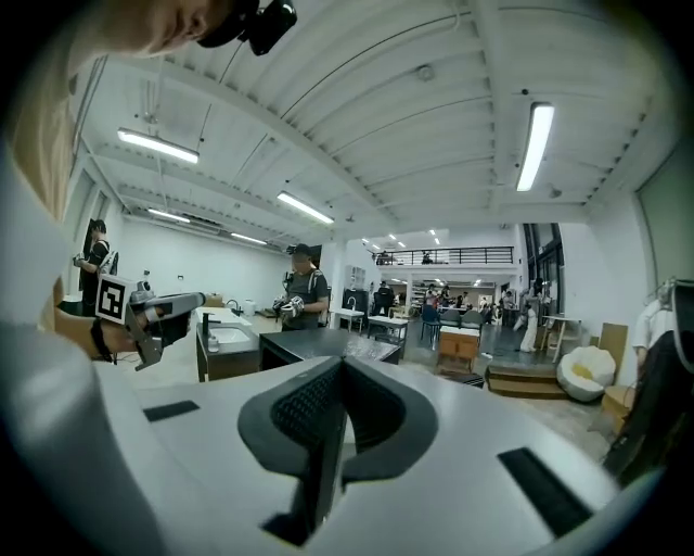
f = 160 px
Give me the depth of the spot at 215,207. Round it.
~380 cm
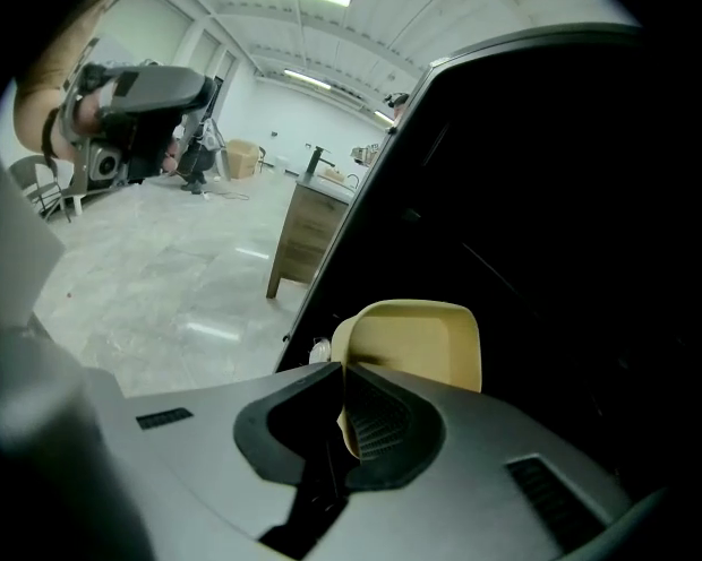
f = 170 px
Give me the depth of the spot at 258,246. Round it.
~155 cm
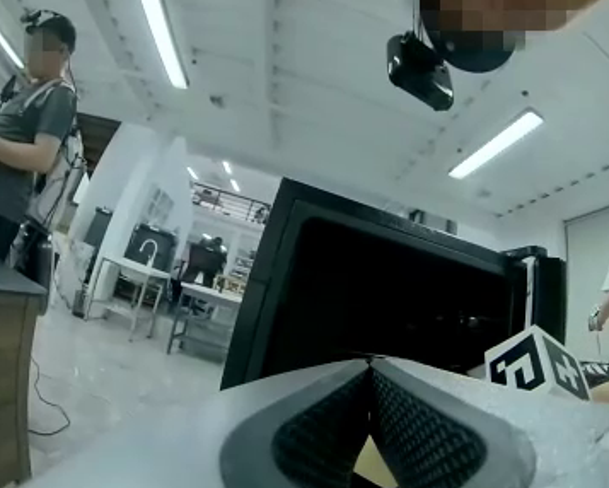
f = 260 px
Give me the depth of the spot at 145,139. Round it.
~390 cm
